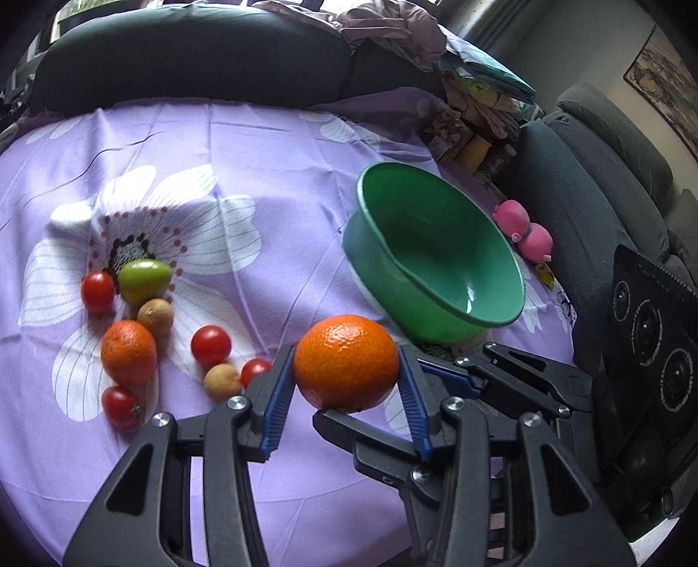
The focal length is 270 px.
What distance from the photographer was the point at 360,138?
1.318 ft

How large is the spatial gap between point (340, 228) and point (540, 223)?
0.65 meters

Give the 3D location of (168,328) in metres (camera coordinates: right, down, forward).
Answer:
(-0.125, 0.029, 0.151)

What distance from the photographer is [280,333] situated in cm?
18.6

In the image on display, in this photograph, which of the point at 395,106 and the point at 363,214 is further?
the point at 395,106

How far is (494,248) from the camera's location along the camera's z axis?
29.0cm

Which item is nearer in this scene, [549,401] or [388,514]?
[549,401]

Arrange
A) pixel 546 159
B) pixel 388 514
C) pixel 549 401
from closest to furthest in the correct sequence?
1. pixel 549 401
2. pixel 388 514
3. pixel 546 159

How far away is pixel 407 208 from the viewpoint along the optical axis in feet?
1.04

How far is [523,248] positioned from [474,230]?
0.33 m

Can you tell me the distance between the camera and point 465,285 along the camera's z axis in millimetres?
308

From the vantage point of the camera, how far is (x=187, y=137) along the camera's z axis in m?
0.26

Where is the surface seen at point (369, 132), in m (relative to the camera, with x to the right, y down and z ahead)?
(0.036, -0.289, 0.446)

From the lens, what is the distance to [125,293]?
14.1 cm

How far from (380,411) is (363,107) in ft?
1.90

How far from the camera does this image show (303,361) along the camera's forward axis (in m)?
0.10

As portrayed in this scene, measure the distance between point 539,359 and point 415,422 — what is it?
0.333 feet

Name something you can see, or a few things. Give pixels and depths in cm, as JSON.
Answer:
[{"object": "orange", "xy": [346, 363], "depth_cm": 9.4}, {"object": "green bowl", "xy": [476, 323], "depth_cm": 17.6}]
